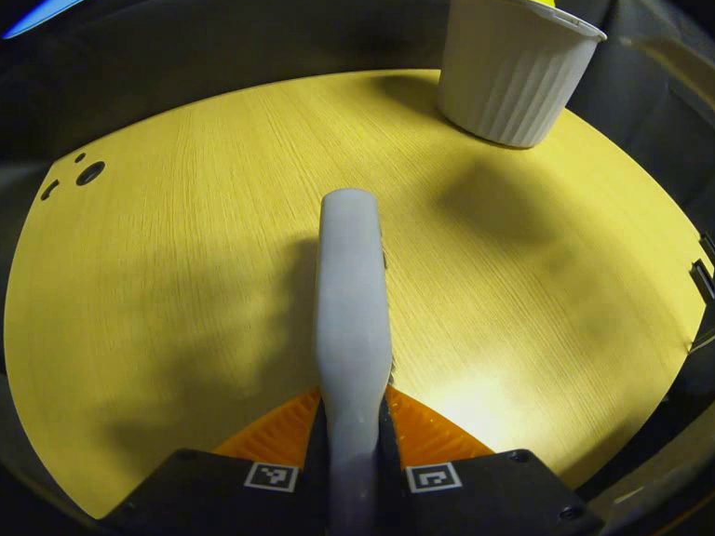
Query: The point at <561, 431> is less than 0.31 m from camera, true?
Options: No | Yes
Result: Yes
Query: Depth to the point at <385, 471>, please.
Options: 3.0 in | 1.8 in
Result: 3.0 in
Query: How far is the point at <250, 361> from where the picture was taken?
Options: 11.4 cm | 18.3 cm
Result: 18.3 cm
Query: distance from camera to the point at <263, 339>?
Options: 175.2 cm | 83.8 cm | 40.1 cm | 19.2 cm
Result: 19.2 cm
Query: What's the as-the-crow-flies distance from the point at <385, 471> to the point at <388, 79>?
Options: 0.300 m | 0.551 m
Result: 0.551 m
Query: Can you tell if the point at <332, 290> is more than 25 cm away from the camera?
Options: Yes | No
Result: No
